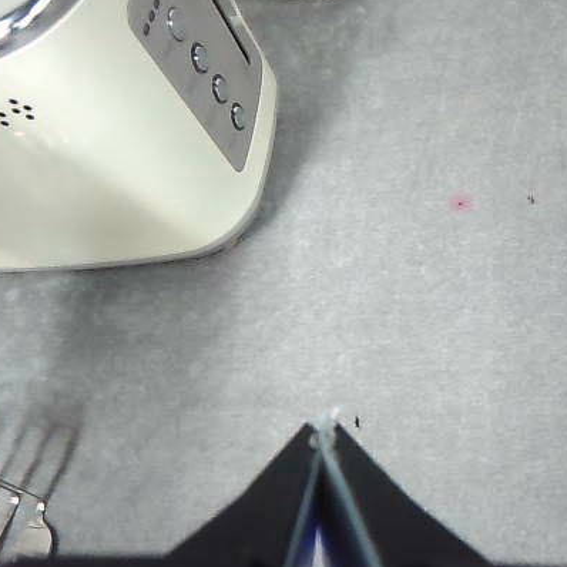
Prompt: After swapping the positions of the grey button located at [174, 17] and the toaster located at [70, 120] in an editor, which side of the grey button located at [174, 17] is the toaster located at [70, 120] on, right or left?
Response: right

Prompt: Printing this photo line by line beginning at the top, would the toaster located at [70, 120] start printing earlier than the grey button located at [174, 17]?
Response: no

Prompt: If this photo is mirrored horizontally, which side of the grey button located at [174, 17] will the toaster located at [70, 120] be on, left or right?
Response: right

